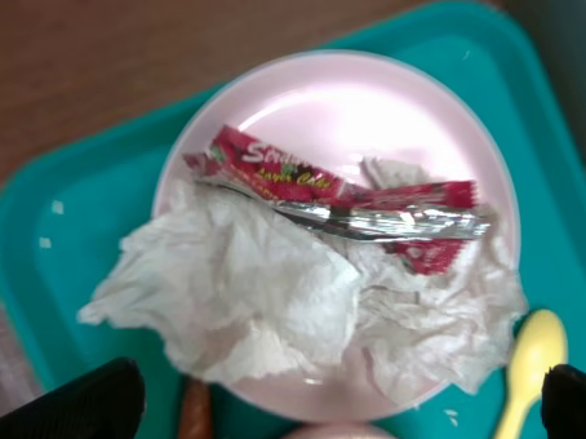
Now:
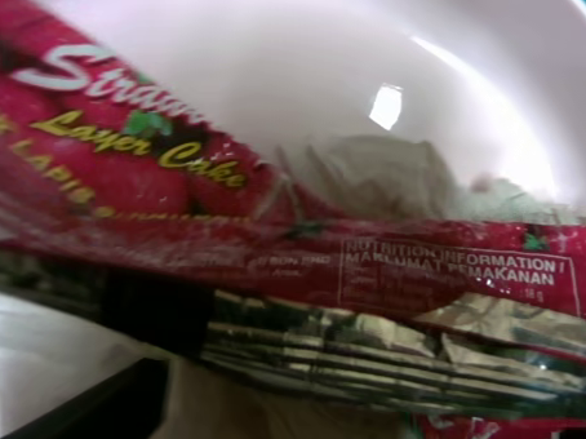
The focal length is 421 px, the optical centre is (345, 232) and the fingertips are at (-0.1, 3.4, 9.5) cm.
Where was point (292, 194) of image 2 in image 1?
[349, 186]
